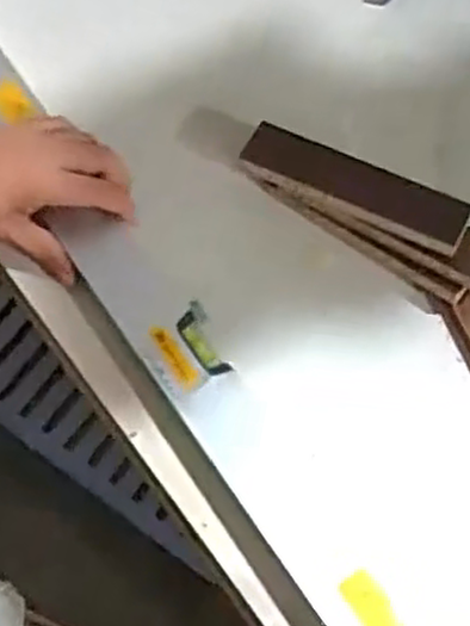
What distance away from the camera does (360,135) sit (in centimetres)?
73.8

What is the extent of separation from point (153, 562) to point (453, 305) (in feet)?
2.944

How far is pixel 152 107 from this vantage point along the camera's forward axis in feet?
2.333

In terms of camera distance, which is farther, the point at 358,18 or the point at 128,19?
the point at 128,19

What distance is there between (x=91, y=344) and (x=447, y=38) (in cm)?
40.7

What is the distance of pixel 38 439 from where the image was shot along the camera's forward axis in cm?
143.2

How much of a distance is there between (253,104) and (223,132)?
1.30 inches

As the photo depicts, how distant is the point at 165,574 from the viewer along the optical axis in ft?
4.499

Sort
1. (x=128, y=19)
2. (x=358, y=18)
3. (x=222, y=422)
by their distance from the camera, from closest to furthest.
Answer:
(x=222, y=422) → (x=358, y=18) → (x=128, y=19)

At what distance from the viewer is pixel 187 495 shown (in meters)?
0.596

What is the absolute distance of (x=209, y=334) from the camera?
629 mm

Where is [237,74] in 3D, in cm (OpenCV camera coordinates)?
(0.3, -19.5, 70.8)

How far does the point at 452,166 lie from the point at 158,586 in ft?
2.929

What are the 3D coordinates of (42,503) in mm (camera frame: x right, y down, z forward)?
(-313, 311, 1450)

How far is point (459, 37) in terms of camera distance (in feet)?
2.468

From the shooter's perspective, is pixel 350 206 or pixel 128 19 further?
pixel 128 19

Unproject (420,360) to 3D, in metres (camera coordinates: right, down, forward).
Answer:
(0.135, 0.035, 0.625)

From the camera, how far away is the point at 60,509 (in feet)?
4.722

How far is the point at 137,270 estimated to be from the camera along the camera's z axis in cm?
66.9

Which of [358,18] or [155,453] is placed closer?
[155,453]

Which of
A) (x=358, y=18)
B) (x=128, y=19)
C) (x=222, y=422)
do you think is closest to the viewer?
(x=222, y=422)

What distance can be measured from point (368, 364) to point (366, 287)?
60 millimetres

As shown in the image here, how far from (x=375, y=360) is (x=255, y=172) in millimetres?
177
